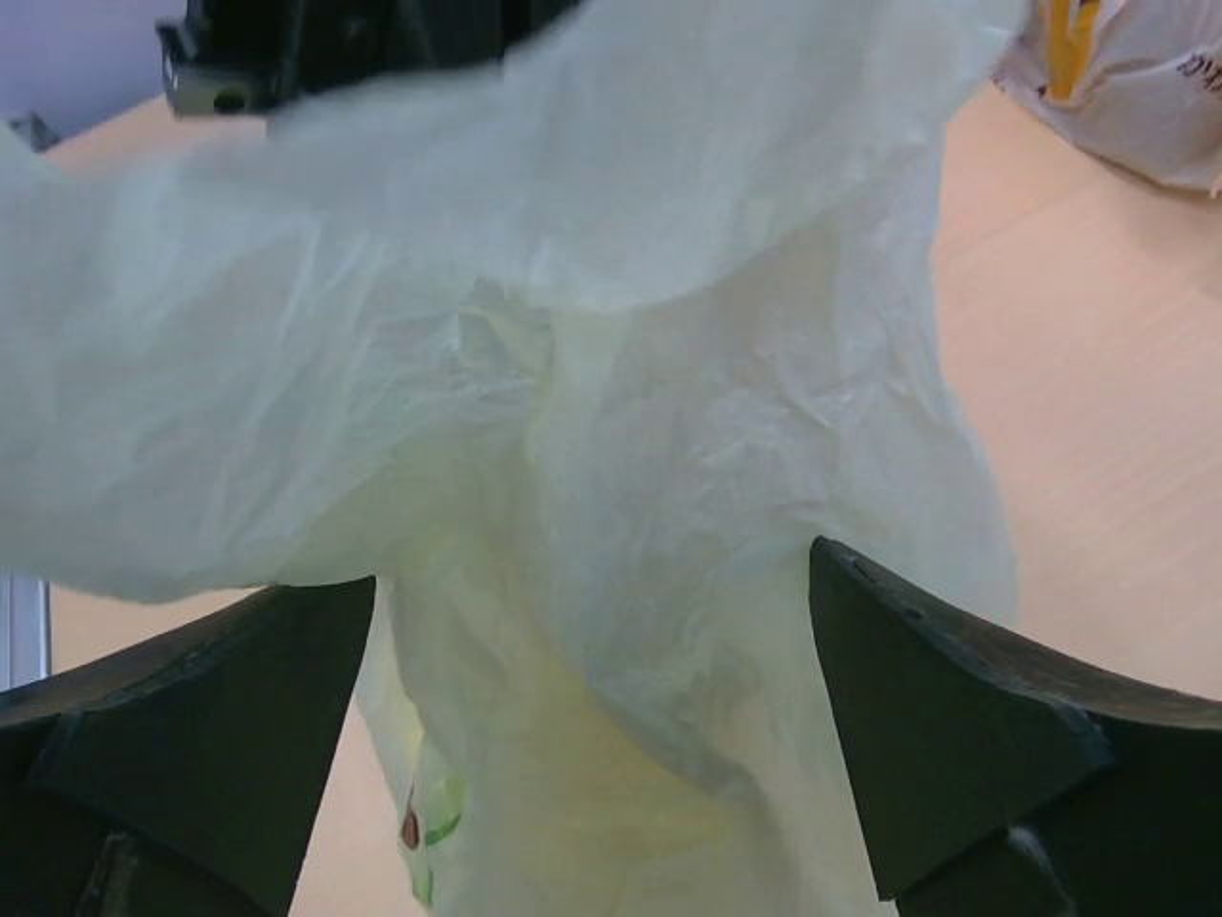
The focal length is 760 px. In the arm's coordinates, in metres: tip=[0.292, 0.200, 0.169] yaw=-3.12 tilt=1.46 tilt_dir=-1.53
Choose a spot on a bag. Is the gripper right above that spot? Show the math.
Bag: at (1121, 75)
Going straight down, the gripper lands at: (675, 738)
Gap right in the picture ≈ 0.217 m
Gap up in the picture ≈ 0.255 m
Picture right, in the arm's axes = (cos(yaw), sin(yaw)) = (cos(-3.12), sin(-3.12)) = (-1.000, -0.022)
Picture up, in the arm's axes = (-sin(yaw), cos(yaw)) = (0.022, -1.000)
Move = gap right × picture right + gap up × picture up = 0.217 × (-1.000, -0.022) + 0.255 × (0.022, -1.000) = (-0.211, -0.260) m
Goal = tip + move = (0.292, 0.200) + (-0.211, -0.260) = (0.081, -0.060) m
Length of the move = √((-0.211)² + (-0.260)²) = 0.335 m
Lined up (within 0.02 m)? 0.335 ≥ 0.02, so no
